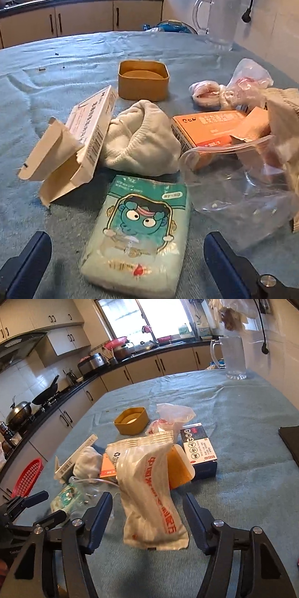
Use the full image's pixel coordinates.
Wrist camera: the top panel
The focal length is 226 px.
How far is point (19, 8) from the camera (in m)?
0.977
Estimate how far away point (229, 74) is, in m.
0.356
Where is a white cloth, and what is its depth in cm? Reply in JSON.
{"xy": [141, 138], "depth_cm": 15.4}
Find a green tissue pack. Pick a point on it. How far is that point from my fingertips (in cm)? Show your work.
Where the fingertips would meet: at (127, 232), depth ≈ 13.1 cm
Green tissue pack: at (141, 237), depth ≈ 12.6 cm
Forward = object depth - fingertip depth = 12.6 - 13.1 = -0.5 cm
Right of the fingertips ≈ 0.8 cm
Down from the fingertips ≈ 0.2 cm
Total distance = sqrt(forward^2 + right^2 + down^2) = sqrt((-0.5)^2 + 0.8^2 + 0.2^2) = 1.0 cm
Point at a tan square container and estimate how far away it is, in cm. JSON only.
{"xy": [143, 80], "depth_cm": 24.8}
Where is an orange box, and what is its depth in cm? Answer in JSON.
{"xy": [206, 131], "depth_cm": 18.8}
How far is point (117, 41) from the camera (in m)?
0.454
